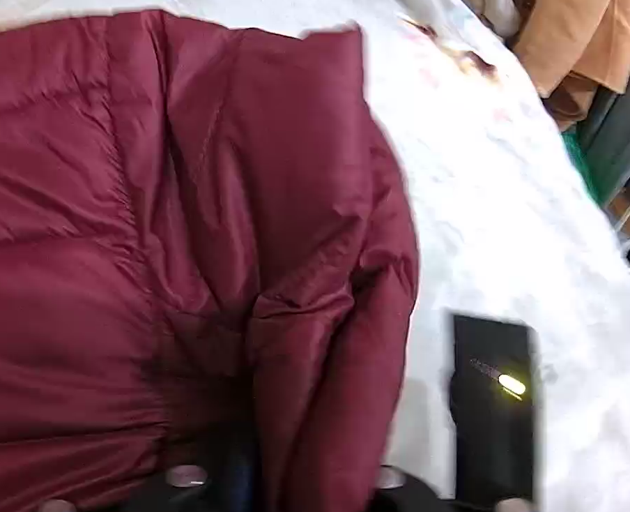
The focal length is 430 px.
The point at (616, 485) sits 0.269 m from the camera.
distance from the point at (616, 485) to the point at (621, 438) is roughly 0.049 m
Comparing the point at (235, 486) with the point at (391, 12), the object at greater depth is the point at (391, 12).
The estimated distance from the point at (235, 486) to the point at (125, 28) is 0.200 m.
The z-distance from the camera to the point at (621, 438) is 0.300 m.
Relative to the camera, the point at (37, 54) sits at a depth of 0.162 m.
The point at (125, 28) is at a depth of 0.172 m.
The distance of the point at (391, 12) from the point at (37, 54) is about 0.429 m.
